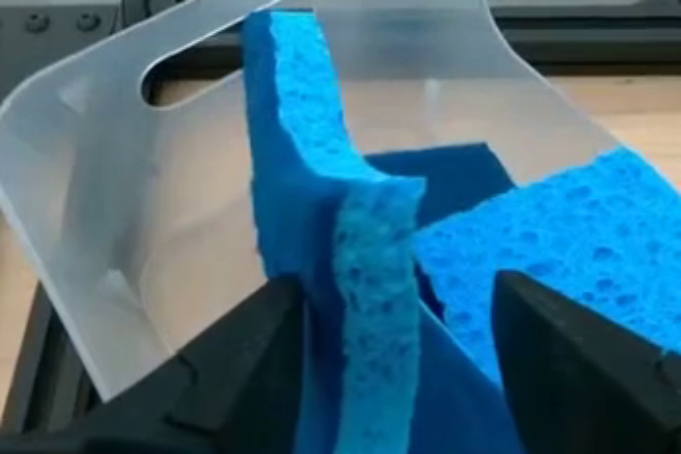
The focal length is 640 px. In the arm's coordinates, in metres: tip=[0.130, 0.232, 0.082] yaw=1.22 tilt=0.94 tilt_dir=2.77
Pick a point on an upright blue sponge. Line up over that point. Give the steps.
Upright blue sponge: at (360, 293)
Going straight down, the gripper lands at: (394, 292)
Offset right in the image ≈ -0.006 m
Offset up in the image ≈ -0.003 m
Image right, in the arm's axes = (cos(yaw), sin(yaw)) = (cos(1.22), sin(1.22)) = (0.344, 0.939)
Image up, in the arm's axes = (-sin(yaw), cos(yaw)) = (-0.939, 0.344)
Move = offset right × image right + offset up × image up = -0.006 × (0.344, 0.939) + (-0.003) × (-0.939, 0.344) = (0.001, -0.007) m
New position = tip + move = (0.130, 0.232) + (0.001, -0.007) = (0.131, 0.225) m
Length of the move = √(0.001² + (-0.007)²) = 0.007 m
Already lined up (within 0.02 m)? 0.007 < 0.02, so yes
